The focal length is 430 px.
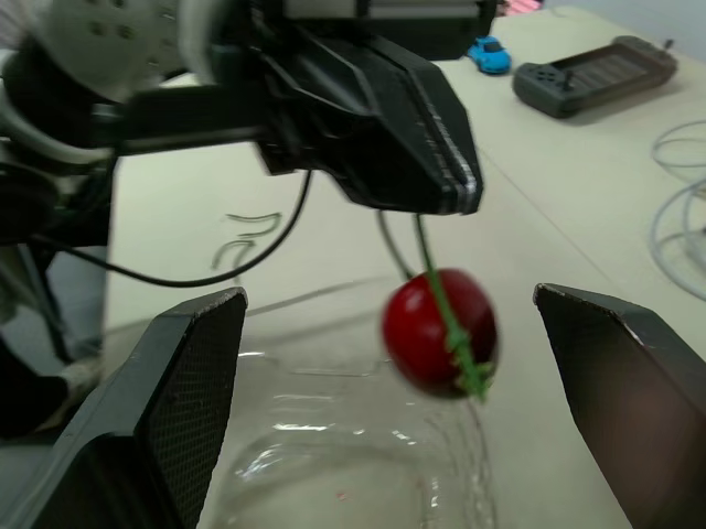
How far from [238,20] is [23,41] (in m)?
0.15

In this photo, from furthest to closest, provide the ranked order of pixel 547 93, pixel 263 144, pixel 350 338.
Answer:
pixel 547 93, pixel 350 338, pixel 263 144

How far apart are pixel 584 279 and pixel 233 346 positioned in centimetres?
32.1

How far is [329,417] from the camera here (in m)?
0.27

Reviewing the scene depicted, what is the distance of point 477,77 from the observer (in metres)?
0.58

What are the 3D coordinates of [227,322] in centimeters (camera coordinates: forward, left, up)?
(8.9, 2.6, -1.2)

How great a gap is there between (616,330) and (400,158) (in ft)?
0.15

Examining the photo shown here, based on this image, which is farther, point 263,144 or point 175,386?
point 263,144

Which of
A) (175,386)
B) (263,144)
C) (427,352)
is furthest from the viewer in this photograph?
(263,144)

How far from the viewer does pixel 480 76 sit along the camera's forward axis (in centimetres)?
58.7

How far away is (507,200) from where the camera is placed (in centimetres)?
41.0

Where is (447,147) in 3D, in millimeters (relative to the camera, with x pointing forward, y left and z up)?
(74, -16, 20)

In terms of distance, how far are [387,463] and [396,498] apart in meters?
0.02

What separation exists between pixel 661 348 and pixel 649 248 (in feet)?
1.16

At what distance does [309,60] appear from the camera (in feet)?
0.33

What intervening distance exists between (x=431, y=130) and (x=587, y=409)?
0.195ft

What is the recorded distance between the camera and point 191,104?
0.12 meters

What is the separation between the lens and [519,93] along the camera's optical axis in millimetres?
532

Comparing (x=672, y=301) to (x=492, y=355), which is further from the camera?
(x=672, y=301)

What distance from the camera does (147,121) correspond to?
11.6 centimetres

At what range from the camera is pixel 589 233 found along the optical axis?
1.225 feet

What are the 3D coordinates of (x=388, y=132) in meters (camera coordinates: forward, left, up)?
(0.077, -0.006, 0.023)

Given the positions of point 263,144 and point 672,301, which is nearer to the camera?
point 263,144
